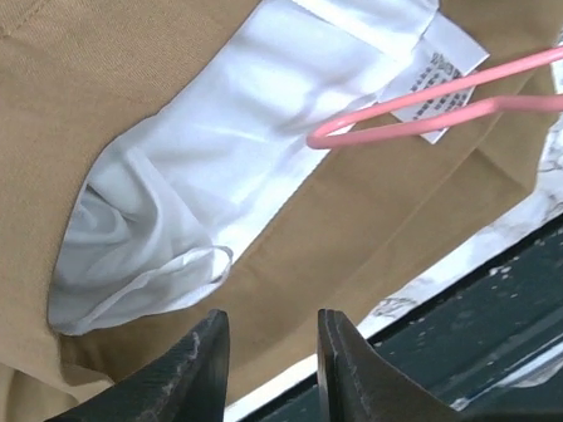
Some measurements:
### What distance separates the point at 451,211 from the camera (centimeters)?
I'd say 24.8 cm.

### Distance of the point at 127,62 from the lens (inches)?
Looks like 5.8 in.

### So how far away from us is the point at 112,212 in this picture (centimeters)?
About 17.6 cm.

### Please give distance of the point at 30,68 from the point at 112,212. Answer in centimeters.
Roughly 5.8 cm in a straight line.

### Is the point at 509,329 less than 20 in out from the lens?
Yes

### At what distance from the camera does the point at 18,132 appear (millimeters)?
Somewhere near 118 mm.

